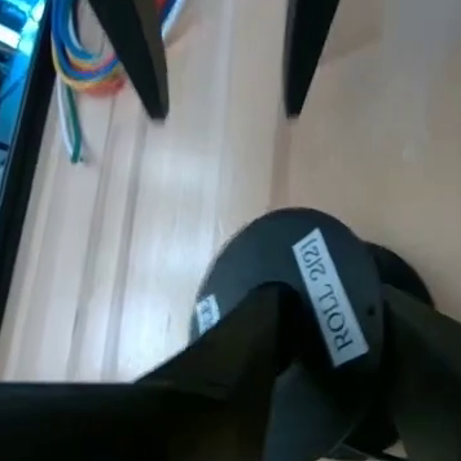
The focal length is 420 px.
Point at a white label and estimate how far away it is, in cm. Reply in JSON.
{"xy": [339, 328], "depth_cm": 9.6}
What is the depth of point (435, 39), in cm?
14.0
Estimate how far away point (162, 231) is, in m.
0.225
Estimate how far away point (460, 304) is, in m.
0.115
